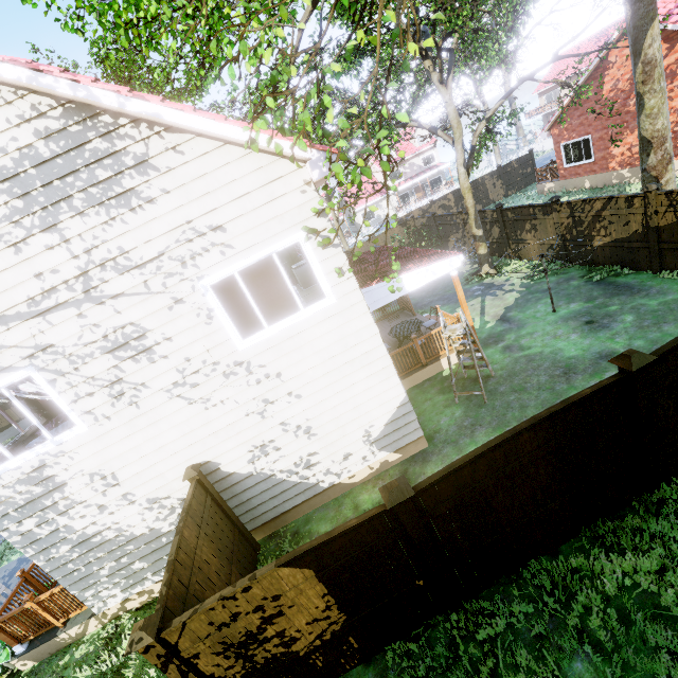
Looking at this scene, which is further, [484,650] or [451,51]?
[451,51]

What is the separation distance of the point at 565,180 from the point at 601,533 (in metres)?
22.8

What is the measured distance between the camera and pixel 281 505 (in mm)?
7441

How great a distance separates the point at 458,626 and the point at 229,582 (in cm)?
371

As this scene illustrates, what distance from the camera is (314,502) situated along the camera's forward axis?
25.0 feet

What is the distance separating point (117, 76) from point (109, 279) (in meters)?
14.1

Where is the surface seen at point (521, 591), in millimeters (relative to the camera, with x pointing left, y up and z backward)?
(-2569, -3552, -4766)

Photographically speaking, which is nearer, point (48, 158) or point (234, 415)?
point (48, 158)

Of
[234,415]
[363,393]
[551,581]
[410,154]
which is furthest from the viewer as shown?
[410,154]

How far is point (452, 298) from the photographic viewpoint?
14.6 meters

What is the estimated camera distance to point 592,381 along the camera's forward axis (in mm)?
7438

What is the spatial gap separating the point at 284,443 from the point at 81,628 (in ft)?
19.7

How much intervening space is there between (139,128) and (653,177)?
51.7ft

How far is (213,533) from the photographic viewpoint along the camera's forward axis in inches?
240

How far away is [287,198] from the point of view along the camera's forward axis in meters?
5.68

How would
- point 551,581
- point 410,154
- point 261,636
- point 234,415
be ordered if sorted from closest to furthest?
point 261,636 → point 551,581 → point 234,415 → point 410,154

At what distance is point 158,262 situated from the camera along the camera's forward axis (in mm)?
5535

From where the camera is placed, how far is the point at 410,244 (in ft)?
74.4

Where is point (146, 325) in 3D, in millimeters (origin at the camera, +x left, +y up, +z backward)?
(3275, 226, -5773)

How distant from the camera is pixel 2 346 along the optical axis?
5.40 metres

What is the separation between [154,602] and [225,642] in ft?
15.3

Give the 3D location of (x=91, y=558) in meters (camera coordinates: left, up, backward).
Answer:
(4.97, -4.42, -6.82)

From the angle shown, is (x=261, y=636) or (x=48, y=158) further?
(x=48, y=158)
